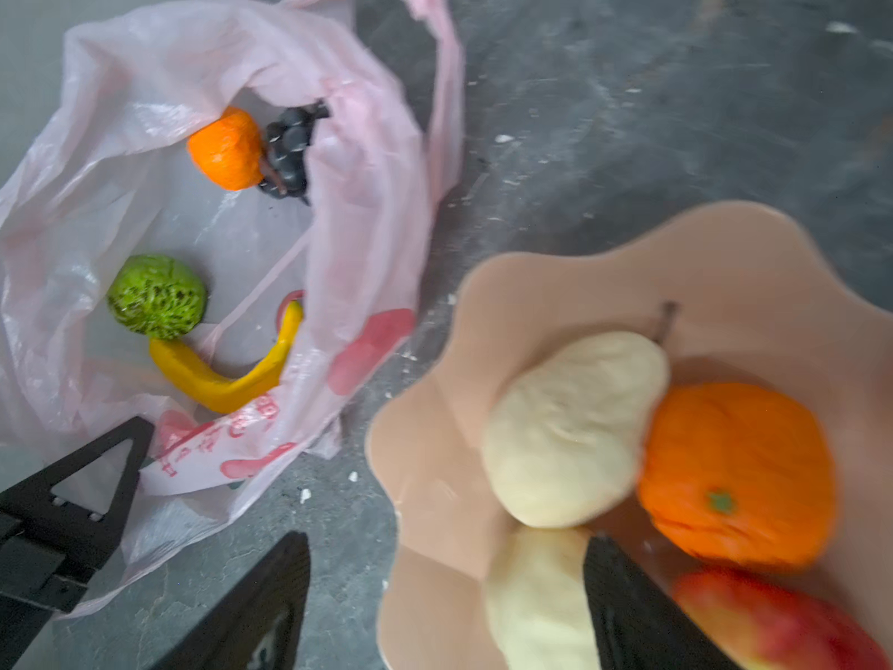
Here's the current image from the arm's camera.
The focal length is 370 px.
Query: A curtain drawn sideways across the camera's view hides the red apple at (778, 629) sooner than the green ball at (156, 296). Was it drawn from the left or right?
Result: right
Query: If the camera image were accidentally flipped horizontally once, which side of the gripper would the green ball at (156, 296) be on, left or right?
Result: right
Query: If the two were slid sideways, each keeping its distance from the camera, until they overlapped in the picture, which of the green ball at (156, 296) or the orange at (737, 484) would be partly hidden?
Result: the green ball
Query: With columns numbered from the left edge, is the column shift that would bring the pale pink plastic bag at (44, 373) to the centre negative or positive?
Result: positive
